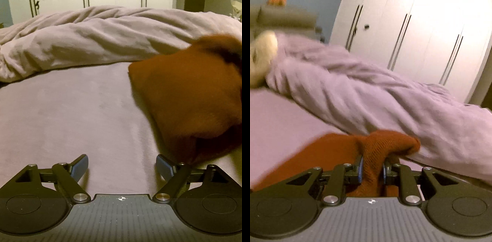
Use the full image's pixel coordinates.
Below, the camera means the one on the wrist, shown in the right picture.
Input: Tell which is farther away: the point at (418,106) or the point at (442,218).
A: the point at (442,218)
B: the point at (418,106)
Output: B
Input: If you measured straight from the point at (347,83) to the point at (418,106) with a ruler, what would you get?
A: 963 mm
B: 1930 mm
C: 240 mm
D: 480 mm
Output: C
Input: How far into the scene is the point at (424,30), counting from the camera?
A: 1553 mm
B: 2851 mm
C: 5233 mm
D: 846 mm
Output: A
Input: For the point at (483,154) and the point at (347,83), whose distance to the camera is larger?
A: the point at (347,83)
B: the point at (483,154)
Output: A
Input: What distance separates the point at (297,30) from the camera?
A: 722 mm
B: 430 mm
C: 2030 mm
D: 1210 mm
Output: D
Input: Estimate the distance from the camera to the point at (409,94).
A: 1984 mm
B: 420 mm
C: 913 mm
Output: B
